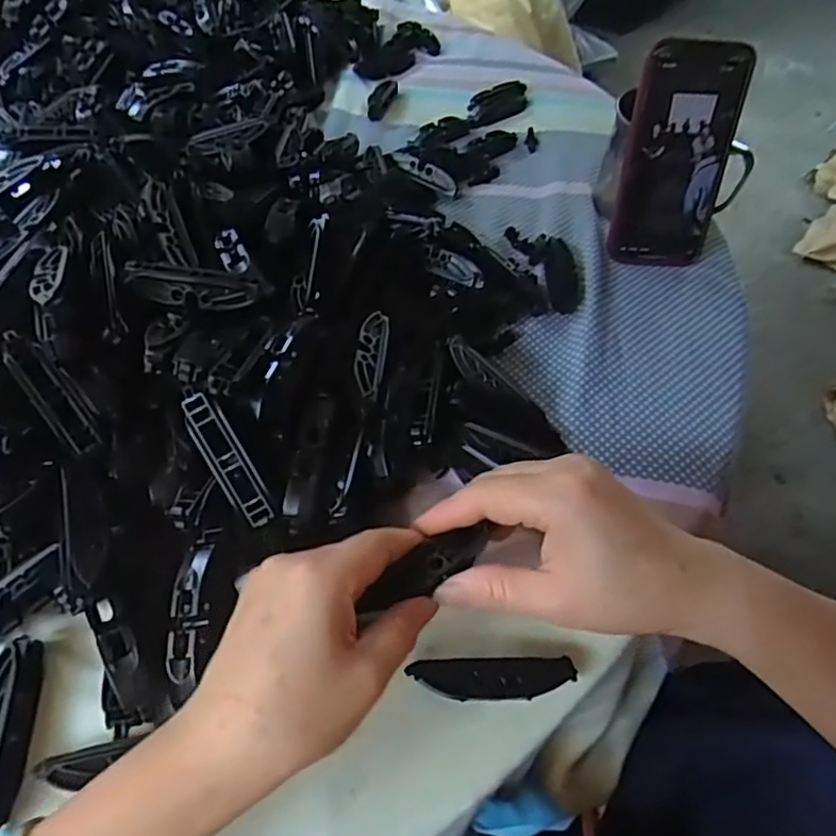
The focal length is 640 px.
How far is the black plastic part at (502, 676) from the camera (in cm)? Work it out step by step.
Edges: (405, 674), (577, 670)
Real size across the view ≈ 8.4 cm
Size in pixels = √((577 − 405)² + (674 − 670)²) = 172 px
Depth = focal length × real size / size in pixels = 640 × 8.4 / 172 = 31.3 cm
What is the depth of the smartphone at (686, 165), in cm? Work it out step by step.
Edges: (704, 39), (660, 265)
Real size across the view ≈ 17.7 cm
Size in pixels = √((704 − 660)² + (265 − 39)²) = 230 px
Depth = focal length × real size / size in pixels = 640 × 17.7 / 230 = 49.3 cm
